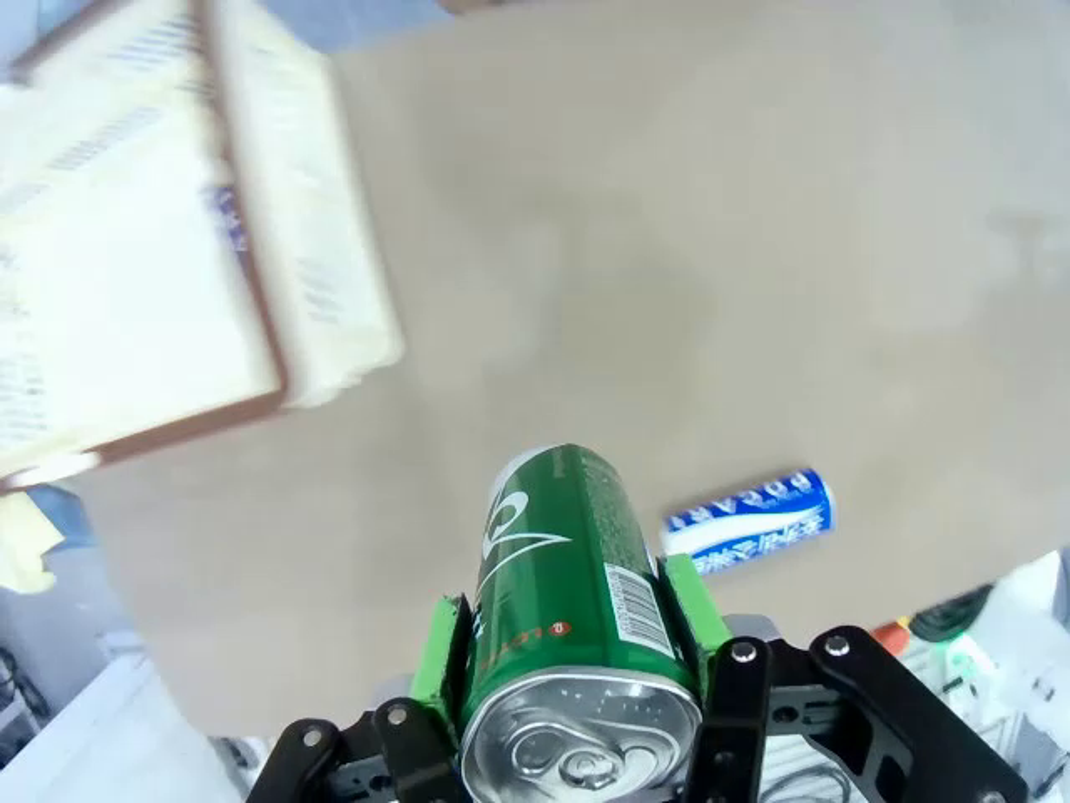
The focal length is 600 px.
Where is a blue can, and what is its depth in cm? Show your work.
Location: (746, 514)
Edge pixels: (737, 492), (759, 557)
Size in the image = sqrt((759 - 737)^2 + (557 - 492)^2) = 69 px
True size ≈ 5.4 cm
Depth = focal length * true size / size in the image = 600 * 5.4 / 69 = 47.0 cm
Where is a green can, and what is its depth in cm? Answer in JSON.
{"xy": [559, 584], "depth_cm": 11.9}
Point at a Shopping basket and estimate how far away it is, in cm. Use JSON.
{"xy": [149, 253], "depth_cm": 42.5}
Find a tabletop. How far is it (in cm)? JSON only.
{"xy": [669, 253], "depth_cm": 42.9}
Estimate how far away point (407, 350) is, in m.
0.451
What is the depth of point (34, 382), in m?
0.438
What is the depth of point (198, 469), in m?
0.478
